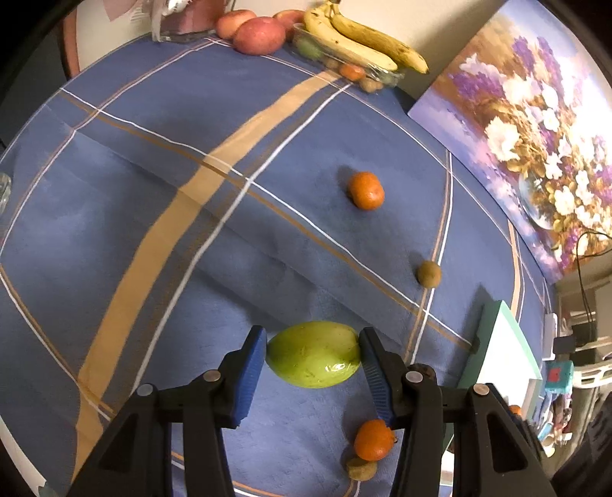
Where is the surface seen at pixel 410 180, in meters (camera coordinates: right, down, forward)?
(0.117, -0.102, 0.242)

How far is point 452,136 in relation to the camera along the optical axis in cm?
28.8

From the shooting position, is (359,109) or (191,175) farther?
(359,109)

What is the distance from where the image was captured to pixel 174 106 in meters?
0.170

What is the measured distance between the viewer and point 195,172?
0.532 ft

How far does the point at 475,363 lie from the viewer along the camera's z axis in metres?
0.194

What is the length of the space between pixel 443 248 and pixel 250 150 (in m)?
0.225

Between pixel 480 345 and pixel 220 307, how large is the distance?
26.7cm

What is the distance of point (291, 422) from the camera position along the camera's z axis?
0.142 m

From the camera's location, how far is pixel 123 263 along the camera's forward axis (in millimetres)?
130

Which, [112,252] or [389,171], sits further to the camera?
[389,171]

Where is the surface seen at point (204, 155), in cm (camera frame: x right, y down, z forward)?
(-8.9, -9.5, 16.8)

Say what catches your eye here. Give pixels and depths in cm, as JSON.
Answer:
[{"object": "tablecloth", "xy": [153, 184], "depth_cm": 14.9}]

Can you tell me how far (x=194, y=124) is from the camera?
172 mm

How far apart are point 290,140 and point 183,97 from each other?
137 millimetres

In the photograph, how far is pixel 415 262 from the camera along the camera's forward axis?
0.214 m

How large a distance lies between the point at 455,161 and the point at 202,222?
0.385 m

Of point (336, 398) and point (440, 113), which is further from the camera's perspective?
point (440, 113)
